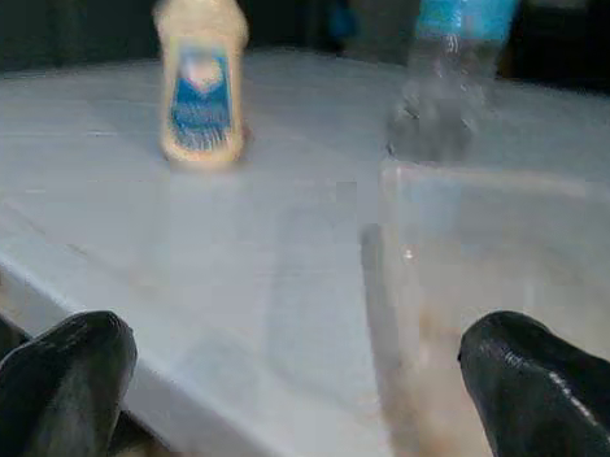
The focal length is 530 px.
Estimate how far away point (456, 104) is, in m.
0.371
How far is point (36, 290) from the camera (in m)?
0.252
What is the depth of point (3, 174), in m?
0.376
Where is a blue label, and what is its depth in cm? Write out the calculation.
Pixel: (199, 111)
Opposite edges: (201, 48), (201, 151)
Size in pixels = 151 − 48 = 103 px
Physical size ≈ 6.6 cm
Distance from the camera = focal length × physical size / size in pixels = 530 × 6.6 / 103 = 34.0 cm
